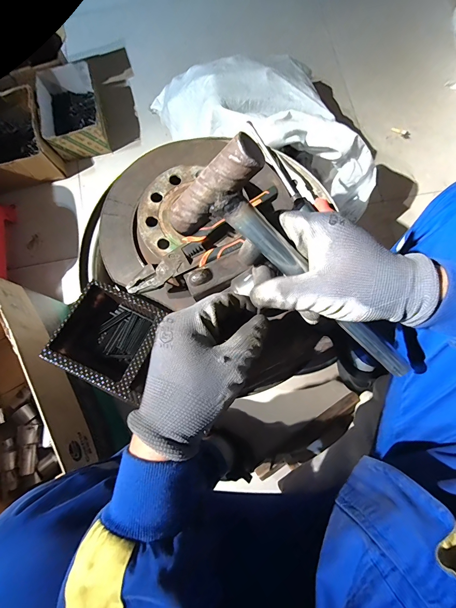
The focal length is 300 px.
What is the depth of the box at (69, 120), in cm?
81.1
